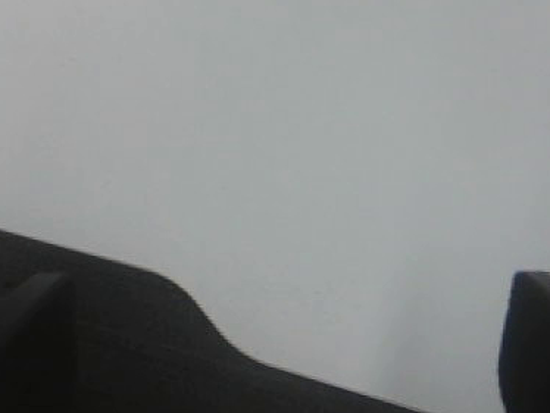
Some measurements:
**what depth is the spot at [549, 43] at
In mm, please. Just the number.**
361

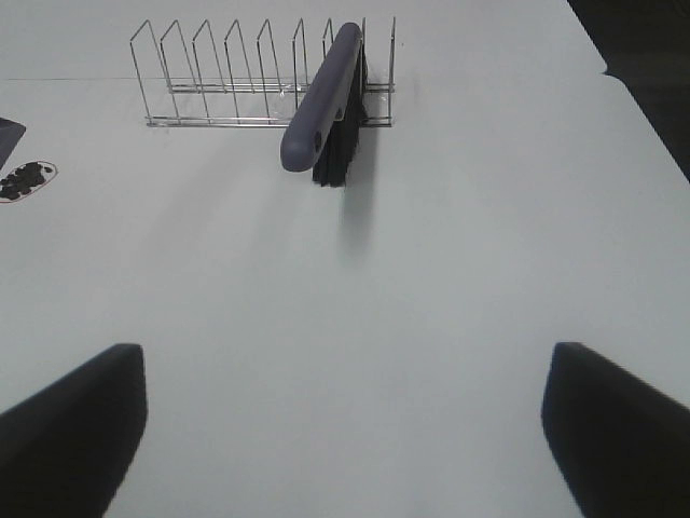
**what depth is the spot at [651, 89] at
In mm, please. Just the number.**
2203

